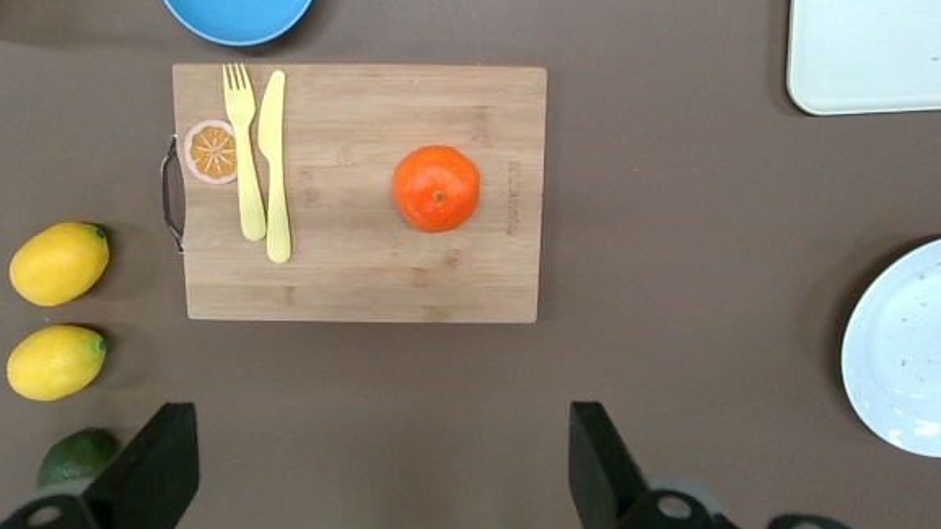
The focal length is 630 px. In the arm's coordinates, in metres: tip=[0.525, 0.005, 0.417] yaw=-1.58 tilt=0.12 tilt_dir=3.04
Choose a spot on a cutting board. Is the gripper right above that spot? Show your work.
Cutting board: pixel (360, 267)
Going straight down, the gripper lands at: (417, 160)
Offset right in the picture ≈ -0.056 m
Offset up in the picture ≈ -0.107 m
Picture right, in the arm's axes = (cos(yaw), sin(yaw)) = (cos(-1.58), sin(-1.58)) = (-0.009, -1.000)
Picture up, in the arm's axes = (-sin(yaw), cos(yaw)) = (1.000, -0.009)
Move = offset right × picture right + offset up × picture up = -0.056 × (-0.009, -1.000) + (-0.107) × (1.000, -0.009) = (-0.106, 0.057) m
Target = tip + move = (0.525, 0.005) + (-0.106, 0.057) = (0.419, 0.062) m
Length of the move = √((-0.106)² + 0.057²) = 0.120 m
Lined up (within 0.02 m)? 0.120 ≥ 0.02, so no
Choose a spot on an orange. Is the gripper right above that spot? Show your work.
Orange: pixel (437, 183)
Going straight down, the gripper lands at: (417, 160)
Offset right in the picture ≈ 0.015 m
Offset up in the picture ≈ -0.016 m
Picture right, in the arm's axes = (cos(yaw), sin(yaw)) = (cos(-1.58), sin(-1.58)) = (-0.009, -1.000)
Picture up, in the arm's axes = (-sin(yaw), cos(yaw)) = (1.000, -0.009)
Move = offset right × picture right + offset up × picture up = 0.015 × (-0.009, -1.000) + (-0.016) × (1.000, -0.009) = (-0.016, -0.015) m
Target = tip + move = (0.525, 0.005) + (-0.016, -0.015) = (0.509, -0.010) m
Length of the move = √((-0.016)² + (-0.015)²) = 0.022 m
Lined up (within 0.02 m)? 0.022 ≥ 0.02, so no
